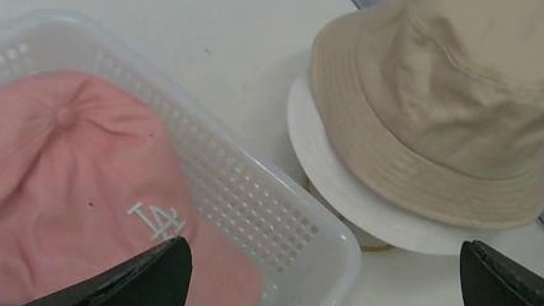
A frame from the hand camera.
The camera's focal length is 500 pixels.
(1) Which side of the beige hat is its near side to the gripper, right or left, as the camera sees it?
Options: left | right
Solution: left
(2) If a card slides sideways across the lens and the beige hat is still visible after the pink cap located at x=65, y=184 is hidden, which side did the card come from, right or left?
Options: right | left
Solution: left
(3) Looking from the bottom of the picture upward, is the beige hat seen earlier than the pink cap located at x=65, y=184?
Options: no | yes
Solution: no
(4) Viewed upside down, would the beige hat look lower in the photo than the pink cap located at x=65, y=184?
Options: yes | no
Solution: yes
